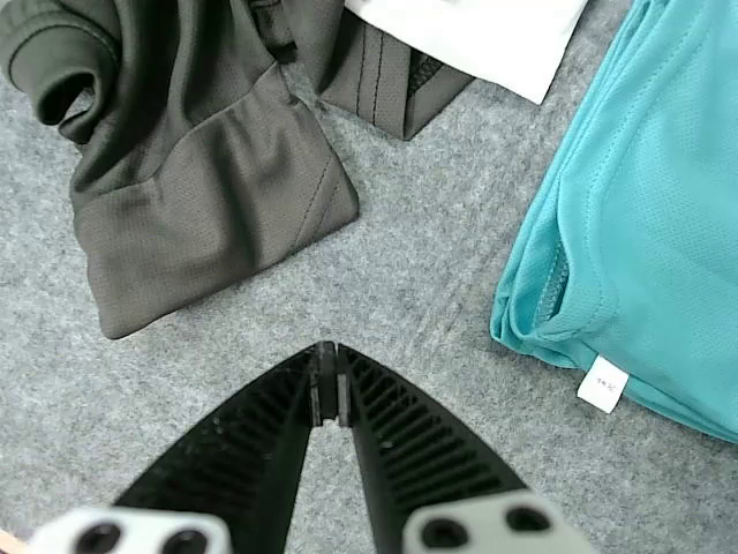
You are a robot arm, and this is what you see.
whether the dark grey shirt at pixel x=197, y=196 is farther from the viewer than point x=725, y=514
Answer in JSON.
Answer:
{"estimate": false}
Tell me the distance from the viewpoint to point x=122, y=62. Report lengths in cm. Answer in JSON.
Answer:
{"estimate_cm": 16.5}
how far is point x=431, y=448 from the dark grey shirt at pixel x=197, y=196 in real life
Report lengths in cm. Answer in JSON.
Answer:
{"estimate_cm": 12.0}
